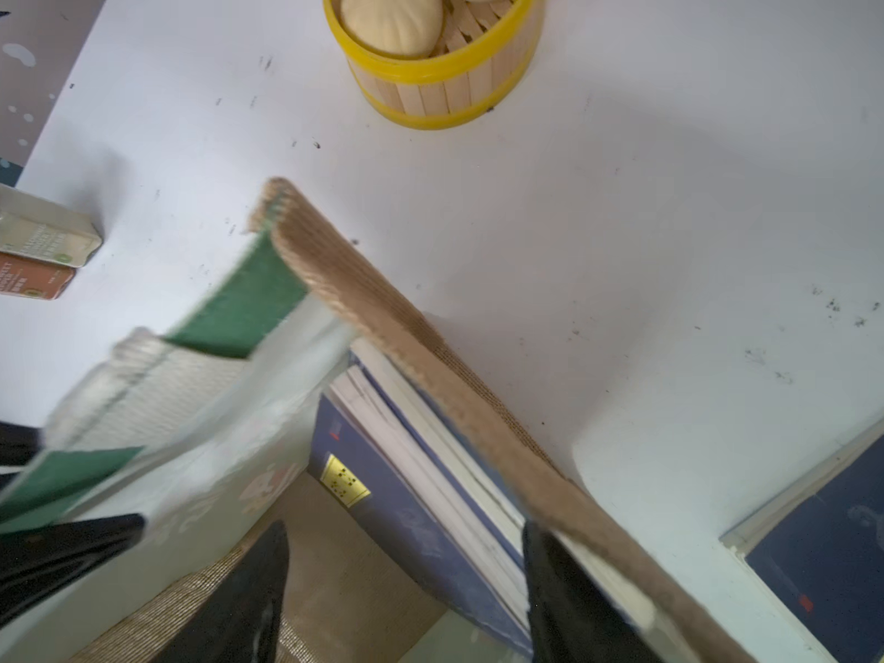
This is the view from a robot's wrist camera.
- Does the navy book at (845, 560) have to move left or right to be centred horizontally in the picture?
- left
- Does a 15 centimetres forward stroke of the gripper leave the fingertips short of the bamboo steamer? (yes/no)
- yes
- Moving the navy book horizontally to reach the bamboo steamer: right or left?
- left
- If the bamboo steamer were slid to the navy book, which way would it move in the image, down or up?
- down
